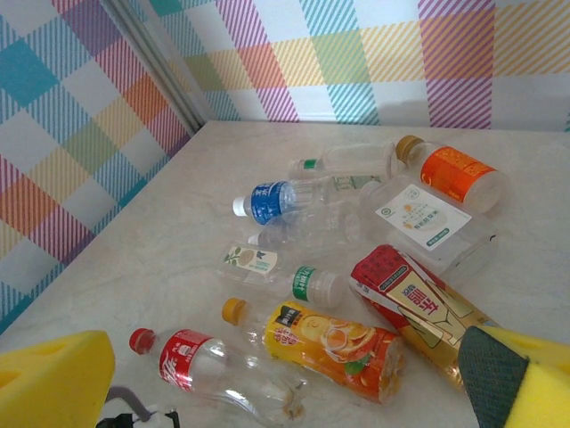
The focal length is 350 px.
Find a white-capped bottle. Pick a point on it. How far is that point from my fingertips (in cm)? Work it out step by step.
Where the fingertips would meet: pixel (286, 347), depth ≈ 9.3 cm
White-capped bottle: pixel (265, 271), depth ≈ 41.4 cm
Ahead = object depth − fingertip depth = 41.4 − 9.3 = 32.1 cm
Right of the fingertips ≈ -1.9 cm
Down from the fingertips ≈ 3.1 cm
Distance = √(ahead² + right² + down²) = √(32.1² + (-1.9)² + 3.1²) = 32.3 cm
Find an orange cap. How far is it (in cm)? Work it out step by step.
Pixel: (234, 305)
Opposite edges: (227, 322), (236, 299)
Size in pixels = √((236 − 227)² + (322 − 299)²) = 25 px
Actual size ≈ 2.9 cm
Distance = focal length × actual size / size in pixels = 350 × 2.9 / 25 = 40.6 cm
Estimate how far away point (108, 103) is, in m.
0.764
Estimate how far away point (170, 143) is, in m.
0.903
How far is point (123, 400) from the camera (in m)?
0.430
